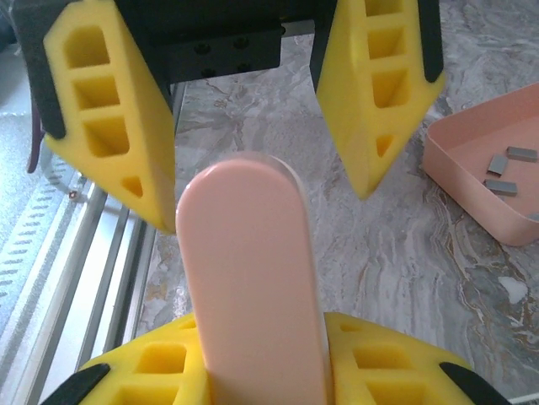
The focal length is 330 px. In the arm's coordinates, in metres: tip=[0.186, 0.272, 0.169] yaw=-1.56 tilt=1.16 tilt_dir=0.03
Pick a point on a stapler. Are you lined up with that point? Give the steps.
Stapler: at (248, 279)
Where the gripper would land if lowered straight down: (274, 327)
Error right in the picture: about -0.002 m
Error up in the picture: about -0.009 m (measured parallel to the ground, though from here the point appears above the landing spot)
Picture right, in the arm's axes = (cos(yaw), sin(yaw)) = (cos(-1.56), sin(-1.56)) = (0.011, -1.000)
Picture up, in the arm's axes = (-sin(yaw), cos(yaw)) = (1.000, 0.011)
Move = error right * picture right + error up * picture up = -0.002 * (0.011, -1.000) + (-0.009) * (1.000, 0.011) = (-0.009, 0.002) m
Goal = tip + move = (0.186, 0.272) + (-0.009, 0.002) = (0.177, 0.274) m
Distance to move = sqrt((-0.009)^2 + 0.002^2) = 0.009 m
Lined up (within 0.02 m)? 0.009 < 0.02, so yes
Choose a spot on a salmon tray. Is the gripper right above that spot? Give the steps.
Salmon tray: at (472, 180)
Where the gripper would land if lowered straight down: (274, 327)
Error right in the picture: about 0.158 m
Error up in the picture: about 0.150 m
Picture right, in the arm's axes = (cos(yaw), sin(yaw)) = (cos(-1.56), sin(-1.56)) = (0.011, -1.000)
Picture up, in the arm's axes = (-sin(yaw), cos(yaw)) = (1.000, 0.011)
Move = error right * picture right + error up * picture up = 0.158 * (0.011, -1.000) + 0.150 * (1.000, 0.011) = (0.152, -0.156) m
Goal = tip + move = (0.186, 0.272) + (0.152, -0.156) = (0.338, 0.116) m
Distance to move = sqrt(0.152^2 + (-0.156)^2) = 0.218 m
Lined up (within 0.02 m)? 0.218 >= 0.02, so no
